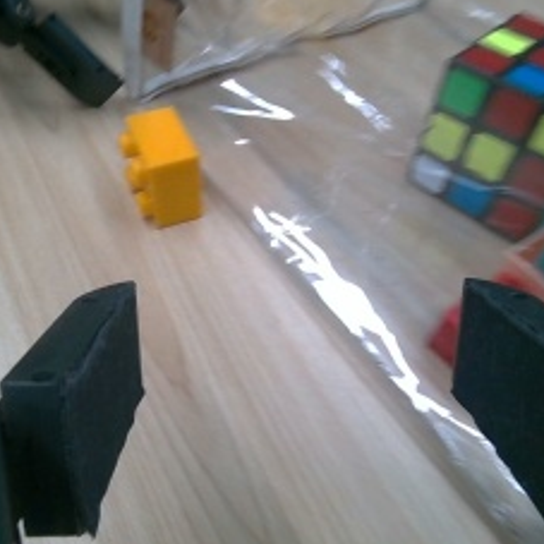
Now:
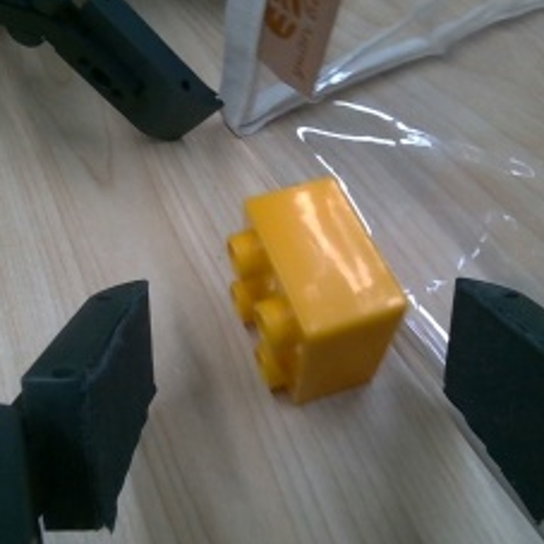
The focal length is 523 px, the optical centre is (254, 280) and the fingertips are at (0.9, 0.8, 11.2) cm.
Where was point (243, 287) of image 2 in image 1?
[129, 167]
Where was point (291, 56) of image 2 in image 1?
[157, 52]
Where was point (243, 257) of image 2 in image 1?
[124, 145]
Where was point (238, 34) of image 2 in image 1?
[130, 39]
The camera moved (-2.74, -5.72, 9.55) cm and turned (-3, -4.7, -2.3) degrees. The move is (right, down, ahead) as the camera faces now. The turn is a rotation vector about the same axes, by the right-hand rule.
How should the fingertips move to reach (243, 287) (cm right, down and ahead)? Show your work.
Same point in image 1: (129, 167)
Lens distortion: small
Corrected for the turn = (129, 167) rotated by (3, 4.7, 2.3) degrees = (177, 136)
Disparity in y = 136 − 287 = -151 px
Pixels from centre = 136 − 280 = -144 px
Depth = (focal length × move down − pixels from centre × move ahead) ÷ disparity = (523 × (-5.72) − (-144) × 9.55) ÷ (-151) = (-2991.56 − (-1375.2)) ÷ (-151) = -1616.36 ÷ (-151) = 10.7 cm
Right of the camera = (x − centre x) × depth ÷ focal length = (243 − 254) × 10.7 ÷ 523 = -0.2 cm
Down from the camera = (y − centre y) × depth ÷ focal length = (287 − 280) × 10.7 ÷ 523 = 0.1 cm
Offset = (right, down, depth) − fingertips = (-0.2, 0.1, 10.7) − (0.9, 0.8, 11.2) = (-1.1, -0.7, -0.5) cm
Between the fingers? yes
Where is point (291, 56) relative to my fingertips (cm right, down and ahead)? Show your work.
Same point in image 1: (157, 52)
Lens distortion: small
Corrected for the turn = (157, 52) rotated by (3, 4.7, 2.3) degrees = (209, 18)
Disparity in x = 209 − 291 = -82 px
Pixels from centre = 209 − 254 = -45 px
Depth = (focal length × move right − pixels from centre × move ahead) ÷ disparity = (523 × (-2.74) − (-45) × 9.55) ÷ (-82) = (-1433.02 − (-429.75)) ÷ (-82) = -1003.27 ÷ (-82) = 12.2 cm
Right of the camera = (x − centre x) × depth ÷ focal length = (291 − 254) × 12.2 ÷ 523 = 0.9 cm
Down from the camera = (y − centre y) × depth ÷ focal length = (56 − 280) × 12.2 ÷ 523 = -5.2 cm
Offset = (right, down, depth) − fingertips = (0.9, -5.2, 12.2) − (0.9, 0.8, 11.2) = (0.0, -6.0, 1.0) cm
Between the fingers? no
